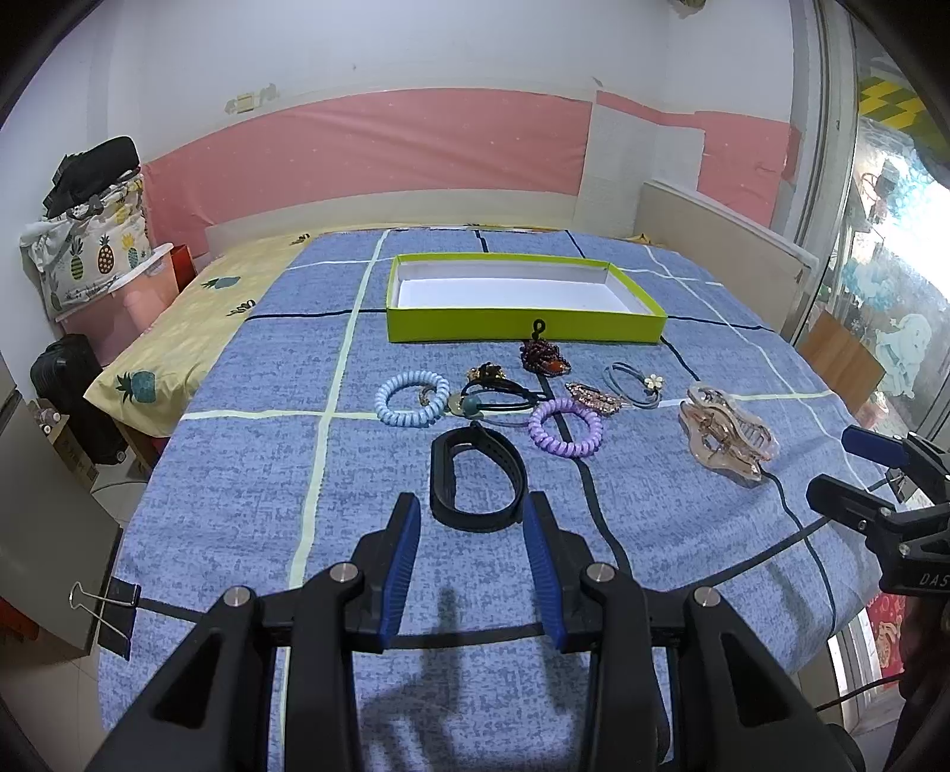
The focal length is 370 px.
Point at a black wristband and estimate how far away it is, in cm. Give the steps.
Location: (490, 443)
Endpoints: (430, 475), (527, 479)
Apparent span = √((527 - 430)² + (479 - 475)²) = 97 px
Real span ≈ 5.3 cm
Depth = focal length × real span / apparent span = 370 × 5.3 / 97 = 20.2 cm
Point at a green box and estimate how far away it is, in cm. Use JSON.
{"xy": [433, 290], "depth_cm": 39.9}
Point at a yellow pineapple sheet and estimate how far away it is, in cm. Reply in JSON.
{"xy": [212, 312], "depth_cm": 88.9}
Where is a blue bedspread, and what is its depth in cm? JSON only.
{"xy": [278, 467], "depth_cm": 20.7}
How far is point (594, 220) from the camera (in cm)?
143.7
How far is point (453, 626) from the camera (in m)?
0.144
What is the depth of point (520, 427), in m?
0.244
